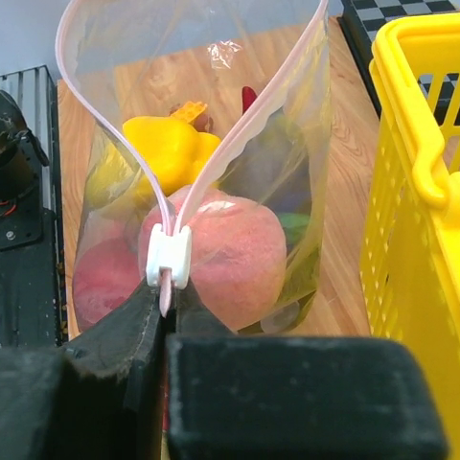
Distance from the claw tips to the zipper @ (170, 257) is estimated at 1.8in.
